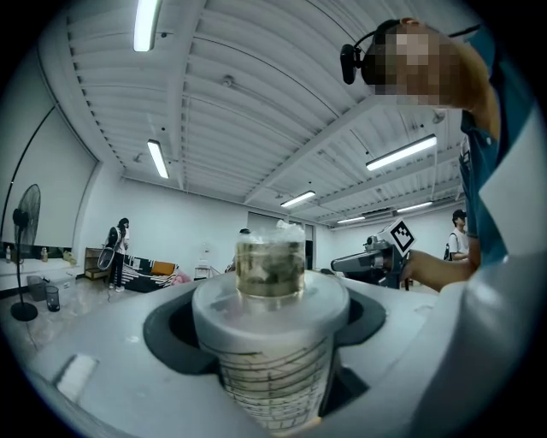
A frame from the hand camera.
From the lens, point (253,163) is about 2.5 m away.
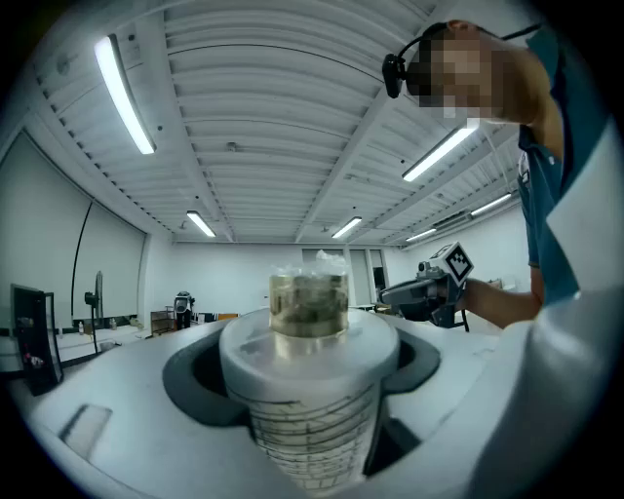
From the lens, point (390,237) is about 5.4 m away.
